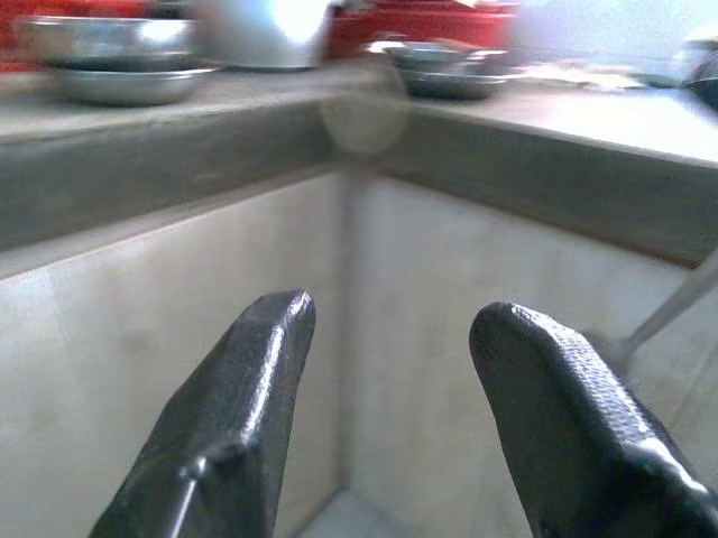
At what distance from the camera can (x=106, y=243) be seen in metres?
0.372

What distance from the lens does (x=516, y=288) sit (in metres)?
0.515

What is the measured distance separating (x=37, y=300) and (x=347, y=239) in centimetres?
34.0

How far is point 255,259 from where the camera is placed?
19.24 inches

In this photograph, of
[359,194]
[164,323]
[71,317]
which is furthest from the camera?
[359,194]

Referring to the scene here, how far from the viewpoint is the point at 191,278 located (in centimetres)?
43.9

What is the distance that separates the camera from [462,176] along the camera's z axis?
49.1 cm

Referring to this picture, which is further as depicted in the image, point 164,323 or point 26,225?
point 164,323

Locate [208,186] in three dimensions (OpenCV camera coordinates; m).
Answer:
(-0.142, -0.074, 0.420)

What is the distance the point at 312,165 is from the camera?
19.78 inches

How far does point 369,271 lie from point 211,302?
250 millimetres

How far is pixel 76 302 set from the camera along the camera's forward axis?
36.7cm

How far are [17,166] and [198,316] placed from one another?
0.205 meters

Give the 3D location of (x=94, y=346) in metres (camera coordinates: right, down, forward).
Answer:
(-0.231, 0.070, 0.392)

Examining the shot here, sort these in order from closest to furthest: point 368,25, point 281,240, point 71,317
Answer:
point 71,317, point 281,240, point 368,25

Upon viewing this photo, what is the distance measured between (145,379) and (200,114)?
0.256m

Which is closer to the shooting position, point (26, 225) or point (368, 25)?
point (26, 225)

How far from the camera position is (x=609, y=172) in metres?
0.390

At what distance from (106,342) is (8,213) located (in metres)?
0.135

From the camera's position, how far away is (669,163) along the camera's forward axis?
35.9 centimetres

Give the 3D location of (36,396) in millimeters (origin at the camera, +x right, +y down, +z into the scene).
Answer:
(-267, 107, 371)

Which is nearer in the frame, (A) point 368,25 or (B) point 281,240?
(B) point 281,240

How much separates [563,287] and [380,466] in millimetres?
569
